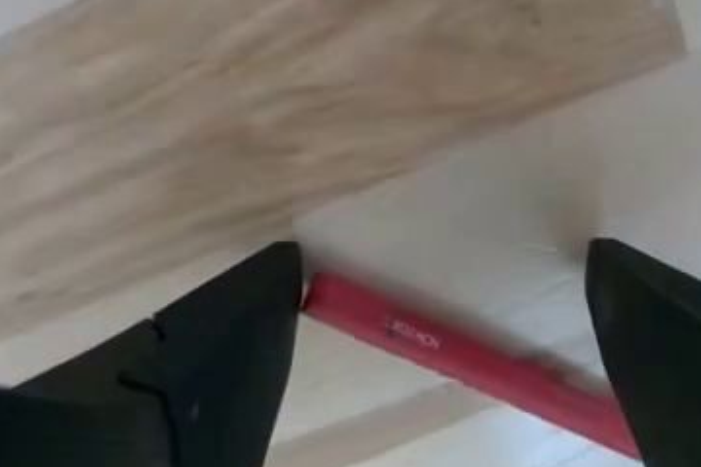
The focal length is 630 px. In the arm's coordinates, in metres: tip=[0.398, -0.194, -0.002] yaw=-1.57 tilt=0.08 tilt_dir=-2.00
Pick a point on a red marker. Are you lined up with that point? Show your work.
Red marker: pixel (347, 306)
Going straight down, the gripper lands at: (445, 263)
Offset right in the picture ≈ -0.018 m
Offset up in the picture ≈ -0.006 m
Picture right, in the arm's axes = (cos(yaw), sin(yaw)) = (cos(-1.57), sin(-1.57)) = (0.001, -1.000)
Picture up, in the arm's axes = (-sin(yaw), cos(yaw)) = (1.000, 0.001)
Move = offset right × picture right + offset up × picture up = -0.018 × (0.001, -1.000) + (-0.006) × (1.000, 0.001) = (-0.006, 0.018) m
Target = tip + move = (0.398, -0.194) + (-0.006, 0.018) = (0.392, -0.176) m
Distance to move = √((-0.006)² + 0.018²) = 0.019 m
Lined up (within 0.02 m)? 0.019 < 0.02, so yes
